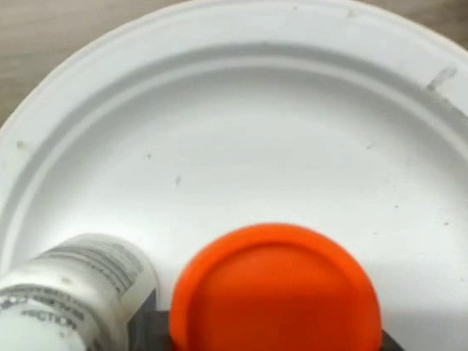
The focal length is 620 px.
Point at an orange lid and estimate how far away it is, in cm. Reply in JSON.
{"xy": [276, 332], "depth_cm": 14.7}
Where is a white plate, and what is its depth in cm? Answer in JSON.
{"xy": [265, 107], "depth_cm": 20.9}
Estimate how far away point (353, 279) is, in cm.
14.3
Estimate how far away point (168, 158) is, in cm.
22.2
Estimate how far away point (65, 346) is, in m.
0.15
